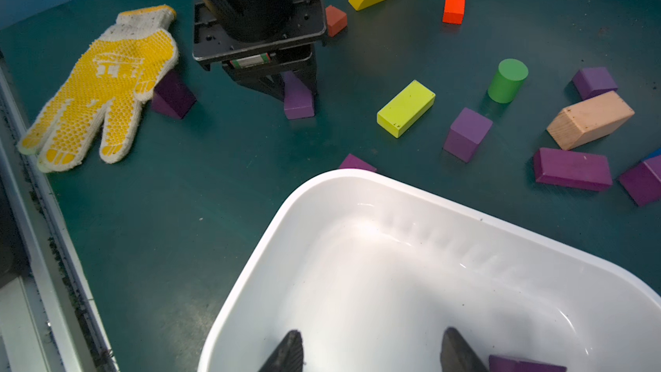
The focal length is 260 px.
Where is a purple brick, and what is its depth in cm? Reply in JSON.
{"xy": [171, 96], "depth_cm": 28.0}
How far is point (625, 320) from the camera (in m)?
0.161
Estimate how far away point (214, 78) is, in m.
0.319
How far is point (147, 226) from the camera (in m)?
0.240
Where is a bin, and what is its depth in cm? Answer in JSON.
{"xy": [357, 179], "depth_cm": 18.7}
